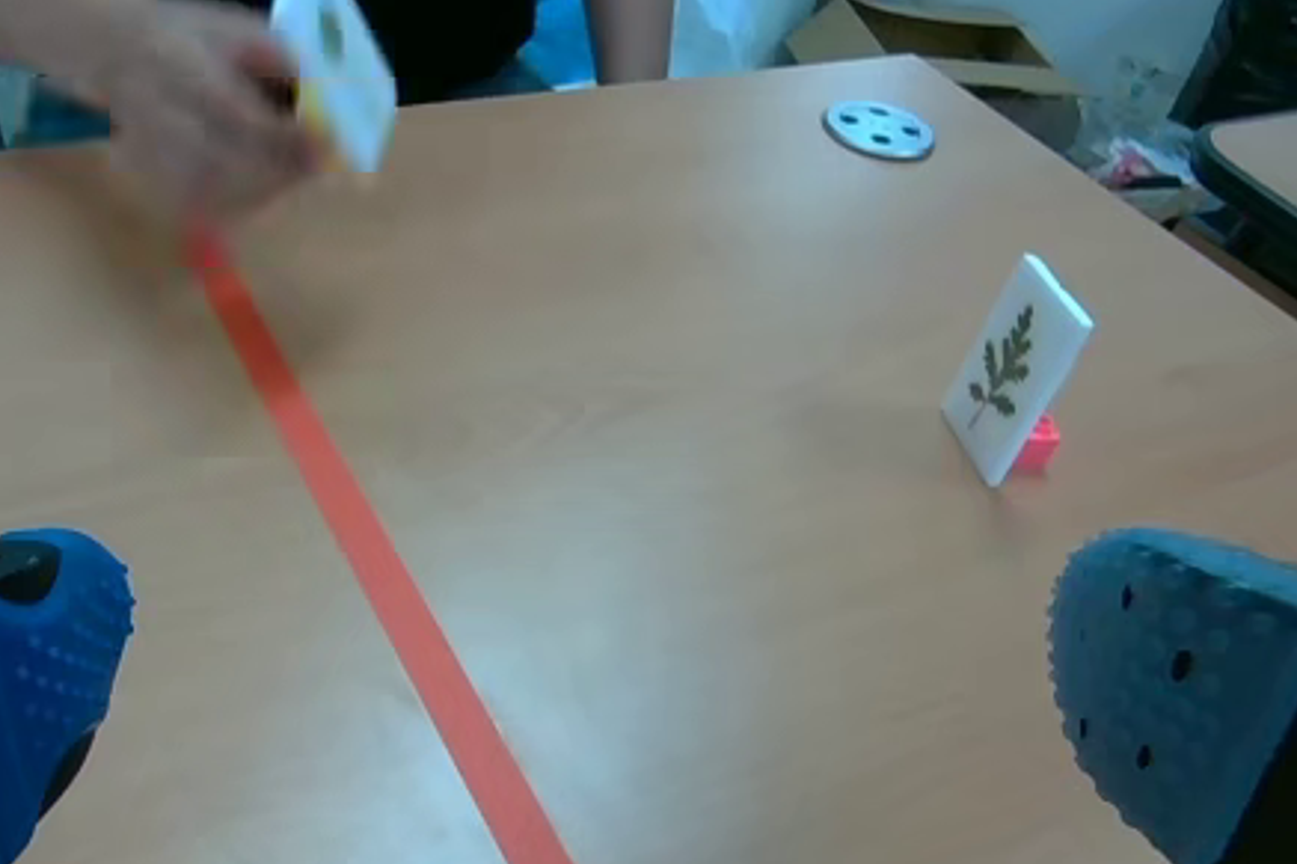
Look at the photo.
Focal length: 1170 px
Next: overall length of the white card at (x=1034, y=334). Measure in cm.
It measures roughly 8.7 centimeters.
